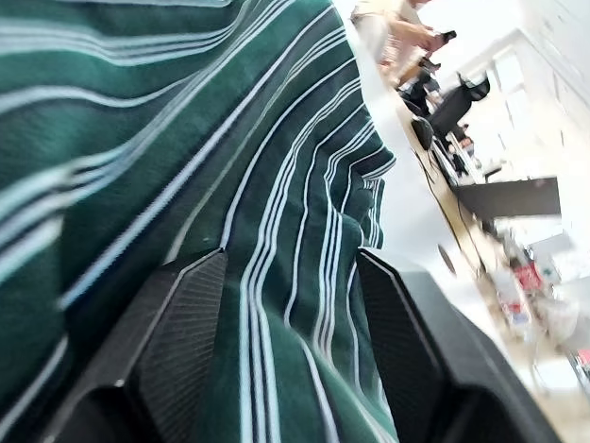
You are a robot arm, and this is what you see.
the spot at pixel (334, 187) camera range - 21.6 centimeters
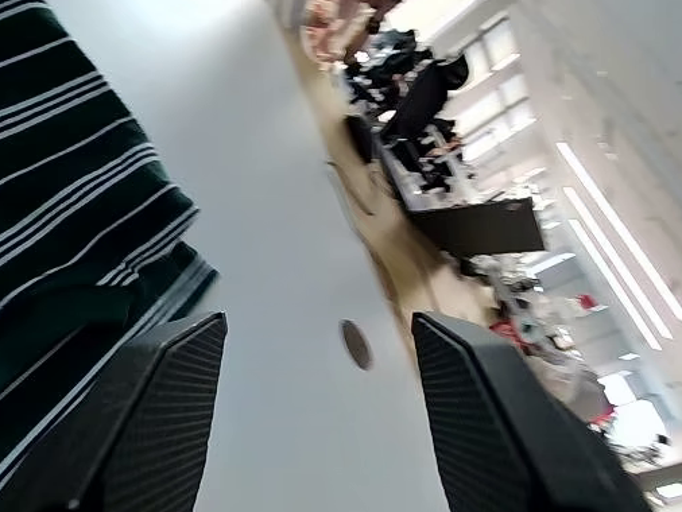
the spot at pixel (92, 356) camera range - 14.8 centimeters
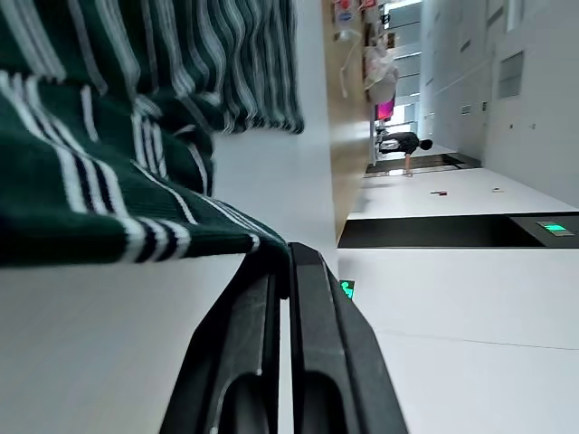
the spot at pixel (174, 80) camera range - 15.1 centimeters
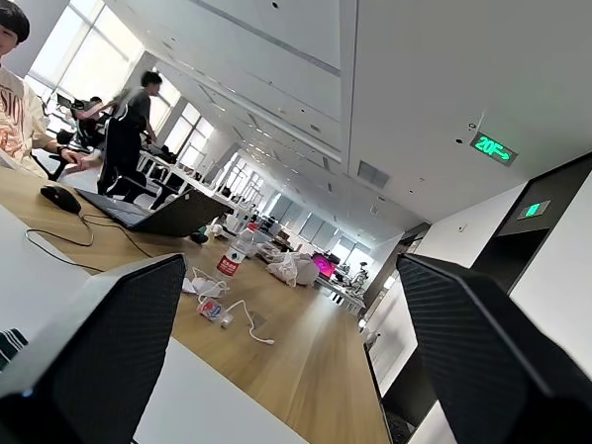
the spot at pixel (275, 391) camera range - 53.5 centimeters
